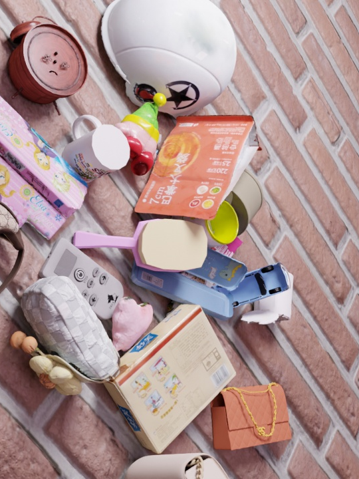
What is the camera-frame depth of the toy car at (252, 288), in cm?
116.7
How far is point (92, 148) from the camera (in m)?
0.97
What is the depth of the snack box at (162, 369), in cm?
102.9
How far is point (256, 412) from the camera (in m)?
1.13
